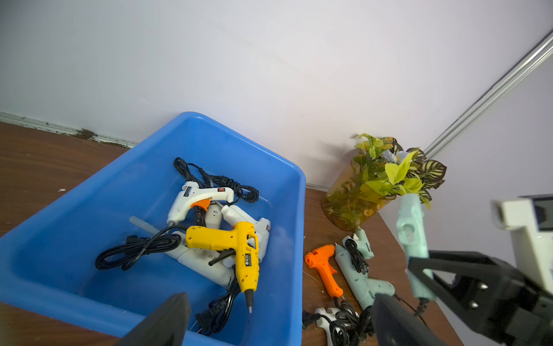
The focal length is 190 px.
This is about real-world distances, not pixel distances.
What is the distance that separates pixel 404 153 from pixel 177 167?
52.8cm

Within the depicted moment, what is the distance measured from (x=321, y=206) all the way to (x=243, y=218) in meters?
0.33

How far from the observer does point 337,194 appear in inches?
24.09

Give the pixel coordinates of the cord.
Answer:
[420,308]

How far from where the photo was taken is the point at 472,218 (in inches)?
23.48

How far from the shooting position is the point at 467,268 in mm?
207

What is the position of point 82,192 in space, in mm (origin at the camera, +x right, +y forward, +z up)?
(-227, 226, -5)

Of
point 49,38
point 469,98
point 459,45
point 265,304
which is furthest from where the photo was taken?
point 469,98

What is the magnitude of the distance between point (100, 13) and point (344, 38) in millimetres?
444

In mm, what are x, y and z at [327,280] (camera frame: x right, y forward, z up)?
(113, 438, -198)

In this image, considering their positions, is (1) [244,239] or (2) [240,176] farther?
(2) [240,176]

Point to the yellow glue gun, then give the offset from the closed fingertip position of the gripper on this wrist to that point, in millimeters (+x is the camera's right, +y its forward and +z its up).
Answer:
[227,239], offset (-79, 217, -29)

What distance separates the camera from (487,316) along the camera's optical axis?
194mm

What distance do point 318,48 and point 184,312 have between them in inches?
19.15

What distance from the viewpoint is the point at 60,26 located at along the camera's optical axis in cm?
32.2

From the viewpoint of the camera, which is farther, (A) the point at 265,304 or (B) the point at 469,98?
(B) the point at 469,98

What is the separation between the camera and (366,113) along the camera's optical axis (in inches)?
21.87

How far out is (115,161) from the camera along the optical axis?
0.27 m

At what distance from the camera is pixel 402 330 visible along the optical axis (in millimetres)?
69
